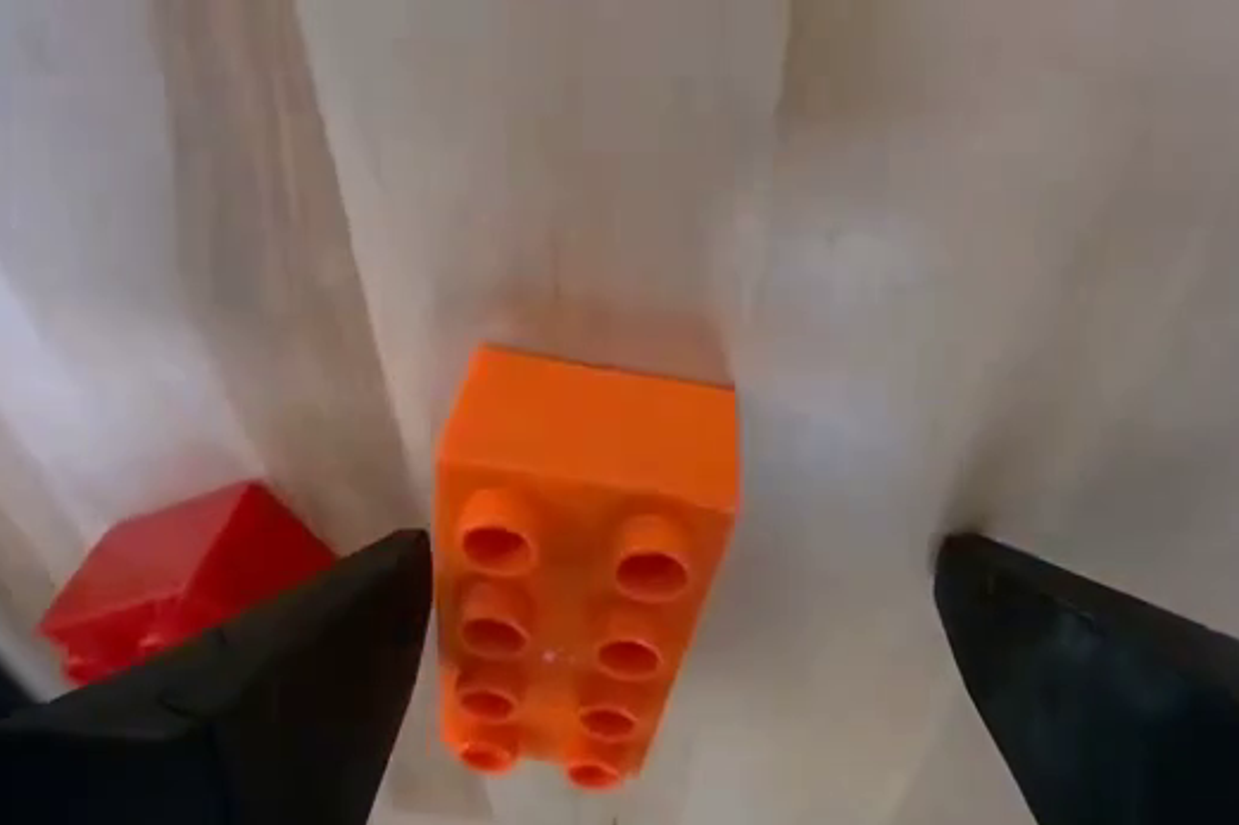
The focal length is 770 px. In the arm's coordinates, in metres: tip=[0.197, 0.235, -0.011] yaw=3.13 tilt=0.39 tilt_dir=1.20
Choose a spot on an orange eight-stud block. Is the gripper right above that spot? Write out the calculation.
Orange eight-stud block: at (586, 559)
Going straight down, the gripper lands at: (697, 569)
Offset right in the picture: about -0.011 m
Offset up in the picture: about 0.026 m
Picture right, in the arm's axes = (cos(yaw), sin(yaw)) = (cos(3.13), sin(3.13)) = (-1.000, 0.012)
Picture up, in the arm's axes = (-sin(yaw), cos(yaw)) = (-0.012, -1.000)
Move = offset right * picture right + offset up * picture up = -0.011 * (-1.000, 0.012) + 0.026 * (-0.012, -1.000) = (0.011, -0.026) m
Goal = tip + move = (0.197, 0.235) + (0.011, -0.026) = (0.208, 0.209) m
Distance to move = sqrt(0.011^2 + (-0.026)^2) = 0.028 m
Lined up (within 0.02 m)? 0.028 >= 0.02, so no
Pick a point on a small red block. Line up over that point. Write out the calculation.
Small red block: at (181, 583)
Going straight down, the gripper lands at: (697, 569)
Offset right in the picture: about -0.060 m
Offset up in the picture: about 0.014 m
Picture right, in the arm's axes = (cos(yaw), sin(yaw)) = (cos(3.13), sin(3.13)) = (-1.000, 0.012)
Picture up, in the arm's axes = (-sin(yaw), cos(yaw)) = (-0.012, -1.000)
Move = offset right * picture right + offset up * picture up = -0.060 * (-1.000, 0.012) + 0.014 * (-0.012, -1.000) = (0.060, -0.015) m
Goal = tip + move = (0.197, 0.235) + (0.060, -0.015) = (0.257, 0.220) m
Distance to move = sqrt(0.060^2 + (-0.015)^2) = 0.062 m
Lined up to begin with (within 0.02 m)? 0.062 >= 0.02, so no
